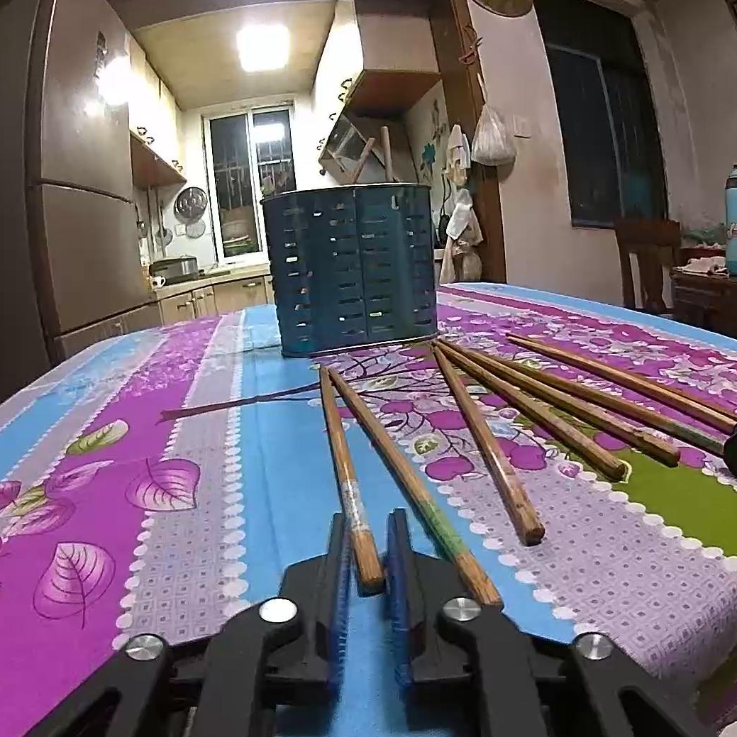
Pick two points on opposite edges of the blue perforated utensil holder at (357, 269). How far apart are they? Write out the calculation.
True span ≈ 14.1 cm
Opposite edges: (271, 278), (433, 259)
Apparent span = √((433 - 271)² + (278 - 259)²) = 163 px
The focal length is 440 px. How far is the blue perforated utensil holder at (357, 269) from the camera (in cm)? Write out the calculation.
Distance from the camera = focal length × true span / apparent span = 440 × 14.1 / 163 = 38.1 cm
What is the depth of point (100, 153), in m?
0.876
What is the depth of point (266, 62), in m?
2.273
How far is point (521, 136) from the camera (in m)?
1.410
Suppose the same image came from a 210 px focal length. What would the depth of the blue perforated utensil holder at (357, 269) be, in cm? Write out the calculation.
Distance from the camera = focal length × true span / apparent span = 210 × 14.1 / 163 = 18.2 cm
